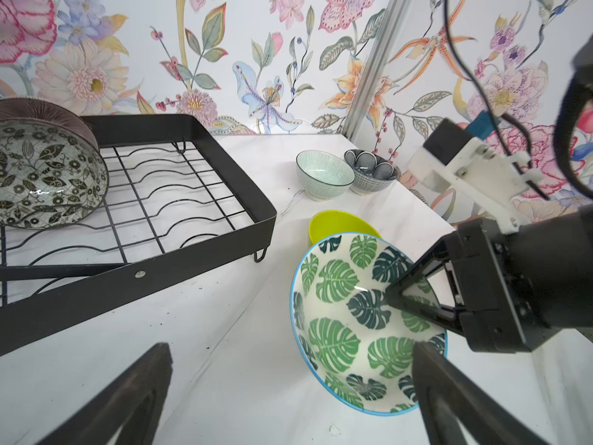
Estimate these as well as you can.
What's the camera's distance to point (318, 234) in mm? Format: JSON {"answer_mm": 371}
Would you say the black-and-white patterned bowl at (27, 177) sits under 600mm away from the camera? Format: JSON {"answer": true}
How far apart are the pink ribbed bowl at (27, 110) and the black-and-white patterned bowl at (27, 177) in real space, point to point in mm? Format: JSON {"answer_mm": 74}
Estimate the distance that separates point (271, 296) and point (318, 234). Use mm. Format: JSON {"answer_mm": 111}
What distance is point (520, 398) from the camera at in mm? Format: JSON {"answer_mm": 304}
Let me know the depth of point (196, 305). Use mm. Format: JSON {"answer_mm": 278}
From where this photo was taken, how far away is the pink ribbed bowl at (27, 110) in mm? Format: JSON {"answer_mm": 253}
